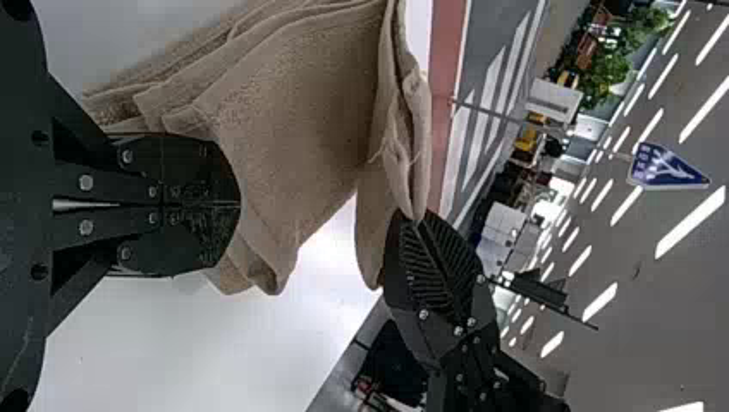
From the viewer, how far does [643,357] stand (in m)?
4.05

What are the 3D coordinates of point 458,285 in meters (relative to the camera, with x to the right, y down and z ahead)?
(0.055, 0.048, 0.219)

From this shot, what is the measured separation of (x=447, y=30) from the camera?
2.65 m

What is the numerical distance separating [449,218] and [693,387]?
3337 mm

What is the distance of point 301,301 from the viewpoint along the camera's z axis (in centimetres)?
47.5

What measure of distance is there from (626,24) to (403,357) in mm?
11651

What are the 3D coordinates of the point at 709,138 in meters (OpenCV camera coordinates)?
(4.617, -0.890, 4.943)

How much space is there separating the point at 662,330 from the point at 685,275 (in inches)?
25.20

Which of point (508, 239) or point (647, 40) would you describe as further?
point (647, 40)

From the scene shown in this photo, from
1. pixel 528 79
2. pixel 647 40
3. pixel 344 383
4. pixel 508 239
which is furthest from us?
pixel 647 40

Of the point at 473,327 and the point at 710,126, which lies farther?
the point at 710,126

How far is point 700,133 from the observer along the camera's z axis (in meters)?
5.32

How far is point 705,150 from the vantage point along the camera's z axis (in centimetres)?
487.7

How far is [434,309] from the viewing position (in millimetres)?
211

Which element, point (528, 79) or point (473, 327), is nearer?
point (473, 327)

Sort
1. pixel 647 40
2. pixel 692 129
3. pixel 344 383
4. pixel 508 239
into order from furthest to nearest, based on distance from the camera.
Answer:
pixel 647 40 > pixel 508 239 > pixel 692 129 > pixel 344 383

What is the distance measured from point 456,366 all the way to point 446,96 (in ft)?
10.76

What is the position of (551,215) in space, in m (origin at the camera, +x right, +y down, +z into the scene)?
(4.787, 0.283, 9.528)

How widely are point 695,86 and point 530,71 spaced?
2715 mm

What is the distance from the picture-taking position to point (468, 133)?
15.127 ft

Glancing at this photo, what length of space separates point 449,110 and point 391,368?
117.95 inches

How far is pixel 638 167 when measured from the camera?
2.73 m

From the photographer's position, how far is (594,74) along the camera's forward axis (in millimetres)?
9193
